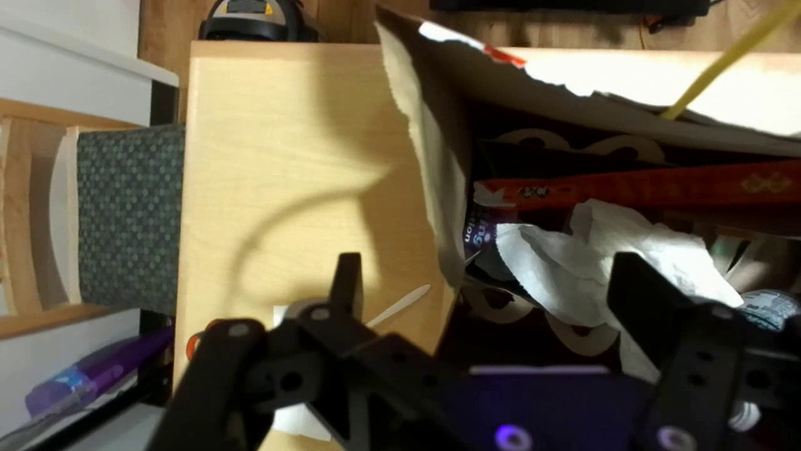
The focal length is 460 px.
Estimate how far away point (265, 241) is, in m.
0.585
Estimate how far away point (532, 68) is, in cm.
14.2
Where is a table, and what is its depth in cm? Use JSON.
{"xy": [249, 125], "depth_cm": 57.9}
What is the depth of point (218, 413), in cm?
8.3
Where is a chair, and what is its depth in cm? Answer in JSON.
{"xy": [129, 218], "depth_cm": 96.2}
